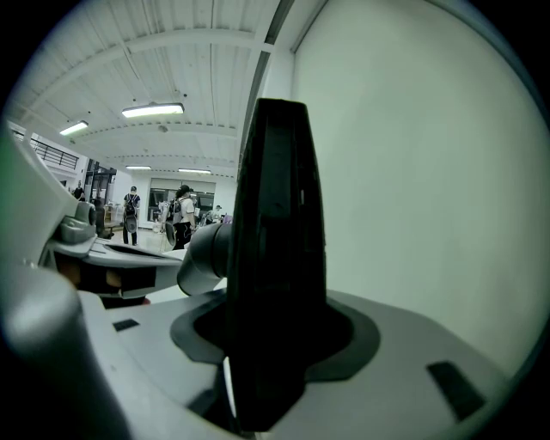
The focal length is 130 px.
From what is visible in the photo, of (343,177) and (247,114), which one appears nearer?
(343,177)

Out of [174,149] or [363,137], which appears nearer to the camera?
[363,137]

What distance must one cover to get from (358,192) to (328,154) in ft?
0.580

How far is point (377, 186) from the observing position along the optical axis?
207 millimetres

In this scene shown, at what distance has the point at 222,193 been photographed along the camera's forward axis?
5096 mm

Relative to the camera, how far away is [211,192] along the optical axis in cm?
512.0

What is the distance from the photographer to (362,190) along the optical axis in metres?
0.241

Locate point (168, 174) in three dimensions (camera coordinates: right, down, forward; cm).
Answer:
(-451.9, -198.7, 441.6)

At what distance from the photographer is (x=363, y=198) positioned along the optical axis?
0.772ft

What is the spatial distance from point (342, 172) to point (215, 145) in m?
3.916

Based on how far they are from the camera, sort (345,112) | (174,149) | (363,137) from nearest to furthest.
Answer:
(363,137)
(345,112)
(174,149)

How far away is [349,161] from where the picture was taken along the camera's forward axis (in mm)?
276

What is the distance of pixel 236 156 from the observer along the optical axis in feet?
11.570

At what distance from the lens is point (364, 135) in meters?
0.228

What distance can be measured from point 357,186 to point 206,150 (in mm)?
4409

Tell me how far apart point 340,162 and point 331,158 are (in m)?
0.047

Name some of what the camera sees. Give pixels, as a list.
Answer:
- nozzle (275, 259)

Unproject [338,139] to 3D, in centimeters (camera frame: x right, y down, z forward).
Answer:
(17.8, -23.1, 31.3)
